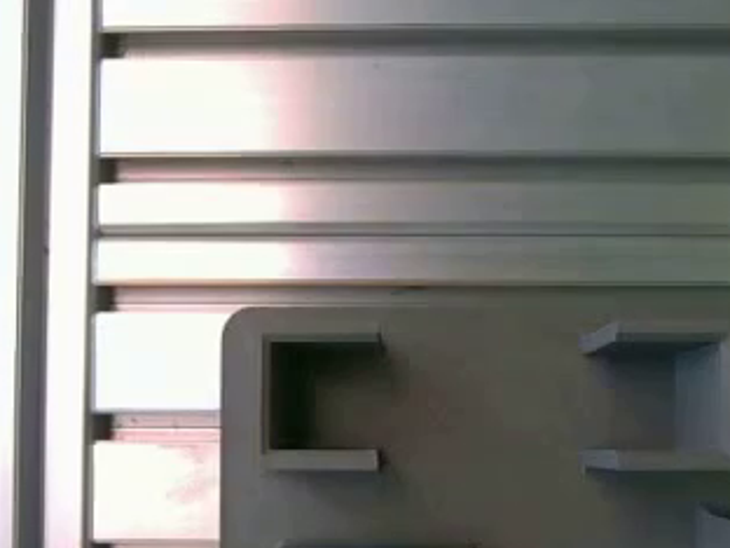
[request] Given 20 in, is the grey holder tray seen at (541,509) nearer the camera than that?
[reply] yes
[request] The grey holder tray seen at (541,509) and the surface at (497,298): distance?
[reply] 2.6 in
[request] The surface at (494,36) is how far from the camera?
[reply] 11.8 in
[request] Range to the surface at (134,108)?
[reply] 11.8 in
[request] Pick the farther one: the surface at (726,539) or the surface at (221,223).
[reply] the surface at (221,223)
